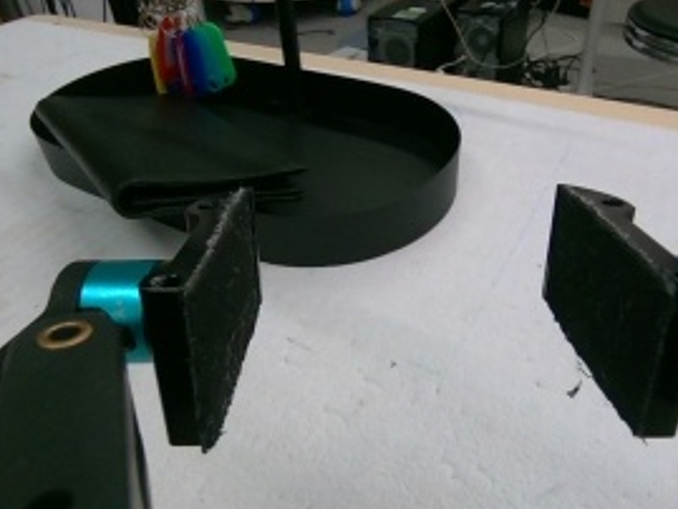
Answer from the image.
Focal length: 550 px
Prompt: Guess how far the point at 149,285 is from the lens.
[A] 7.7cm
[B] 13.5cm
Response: [A] 7.7cm

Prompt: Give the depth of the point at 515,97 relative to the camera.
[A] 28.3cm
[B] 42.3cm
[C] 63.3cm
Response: [B] 42.3cm

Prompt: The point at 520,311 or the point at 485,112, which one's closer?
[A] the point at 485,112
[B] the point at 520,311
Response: [B] the point at 520,311

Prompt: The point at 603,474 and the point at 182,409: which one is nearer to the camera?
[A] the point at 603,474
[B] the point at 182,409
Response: [B] the point at 182,409

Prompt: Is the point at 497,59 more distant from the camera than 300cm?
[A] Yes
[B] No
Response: [B] No

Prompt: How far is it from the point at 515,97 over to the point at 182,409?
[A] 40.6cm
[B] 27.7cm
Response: [A] 40.6cm

